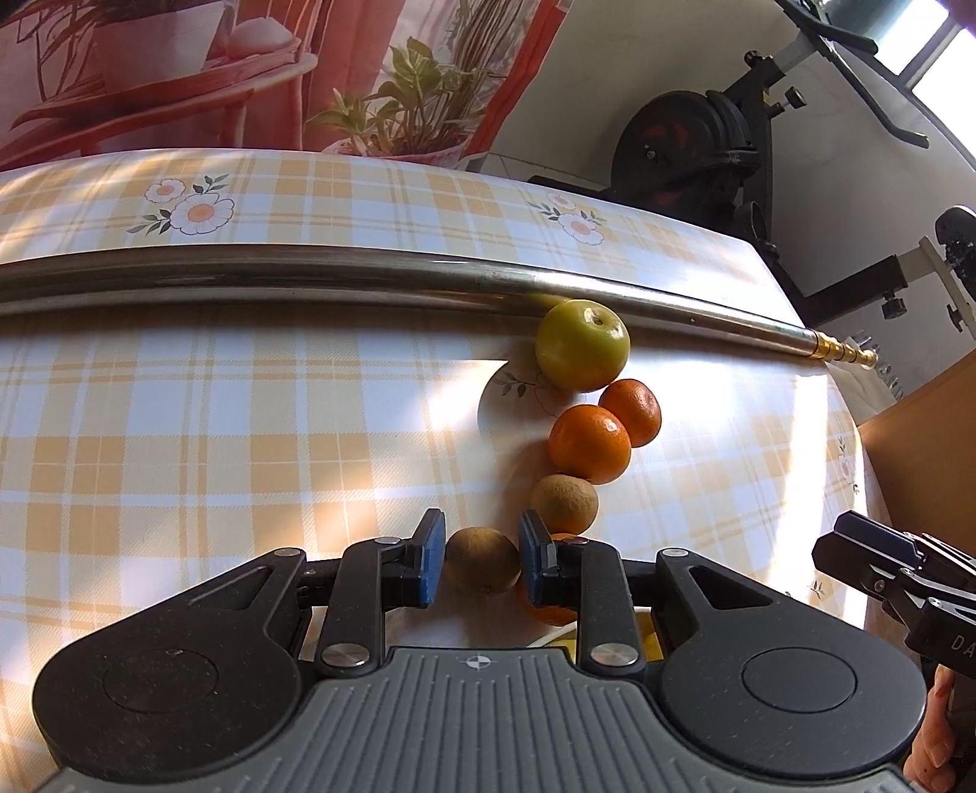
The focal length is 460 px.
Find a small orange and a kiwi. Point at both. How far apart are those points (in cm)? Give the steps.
Small orange: pixel (587, 438), depth ≈ 19.2 cm
Kiwi: pixel (479, 554), depth ≈ 15.5 cm
Difference across the image ≈ 6.0 cm
Depth difference = 19.2 - 15.5 = 3.7 cm
Total distance = √(difference across the image² + depth difference²) = √(6.0² + 3.7²) = 7.0 cm
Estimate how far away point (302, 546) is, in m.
0.156
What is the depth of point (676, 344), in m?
0.298
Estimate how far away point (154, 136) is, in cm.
33.2
